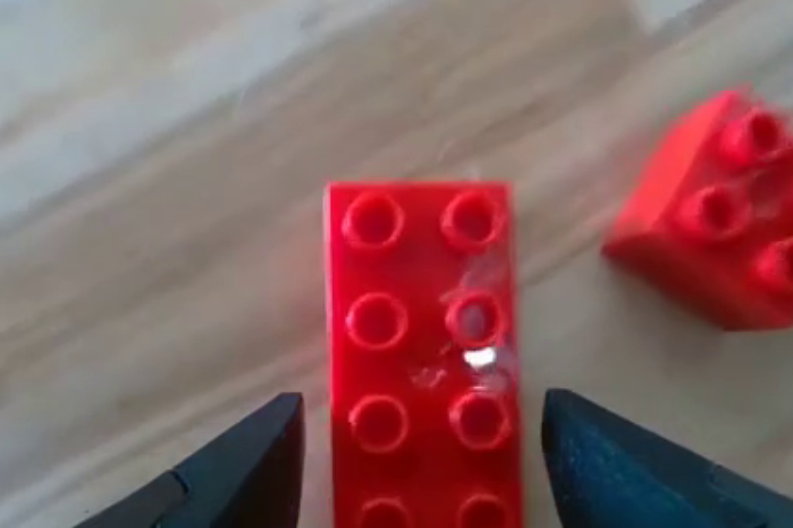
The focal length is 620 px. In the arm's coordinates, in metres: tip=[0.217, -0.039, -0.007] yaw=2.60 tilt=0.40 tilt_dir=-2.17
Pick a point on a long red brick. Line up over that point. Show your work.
Long red brick: at (423, 372)
Spot straight below the gripper: (433, 415)
Gap right in the image ≈ -0.002 m
Gap up in the image ≈ 0.008 m
Image right, in the arm's axes = (cos(yaw), sin(yaw)) = (cos(2.60), sin(2.60)) = (-0.857, 0.516)
Image up, in the arm's axes = (-sin(yaw), cos(yaw)) = (-0.516, -0.857)
Move = gap right * image right + gap up * image up = -0.002 * (-0.857, 0.516) + 0.008 * (-0.516, -0.857) = (-0.002, -0.008) m
Goal = tip + move = (0.217, -0.039) + (-0.002, -0.008) = (0.215, -0.047) m
Distance to move = sqrt((-0.002)^2 + (-0.008)^2) = 0.008 m
Lined up before moving (within 0.02 m)? 0.008 < 0.02, so yes
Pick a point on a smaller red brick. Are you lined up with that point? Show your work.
Smaller red brick: at (739, 215)
Spot straight below the gripper: (433, 415)
Gap right in the image ≈ 0.052 m
Gap up in the image ≈ 0.035 m
Image right, in the arm's axes = (cos(yaw), sin(yaw)) = (cos(2.60), sin(2.60)) = (-0.857, 0.516)
Image up, in the arm's axes = (-sin(yaw), cos(yaw)) = (-0.516, -0.857)
Move = gap right * image right + gap up * image up = 0.052 * (-0.857, 0.516) + 0.035 * (-0.516, -0.857) = (-0.063, -0.003) m
Goal = tip + move = (0.217, -0.039) + (-0.063, -0.003) = (0.154, -0.042) m
Distance to move = sqrt((-0.063)^2 + (-0.003)^2) = 0.063 m
Lined up (within 0.02 m)? 0.063 >= 0.02, so no
